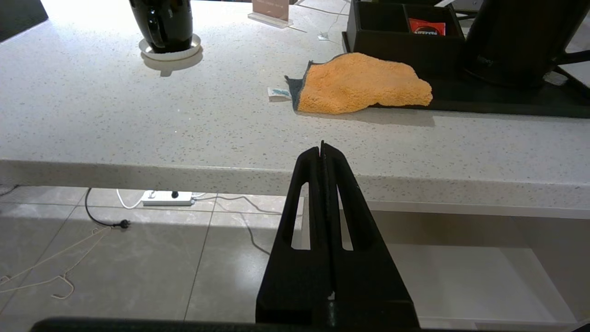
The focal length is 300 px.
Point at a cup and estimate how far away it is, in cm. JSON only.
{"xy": [162, 20], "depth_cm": 44.1}
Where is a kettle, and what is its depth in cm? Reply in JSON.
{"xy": [518, 39], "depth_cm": 40.9}
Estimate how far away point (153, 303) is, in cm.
112.2
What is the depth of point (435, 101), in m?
0.38
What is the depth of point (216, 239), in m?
1.30
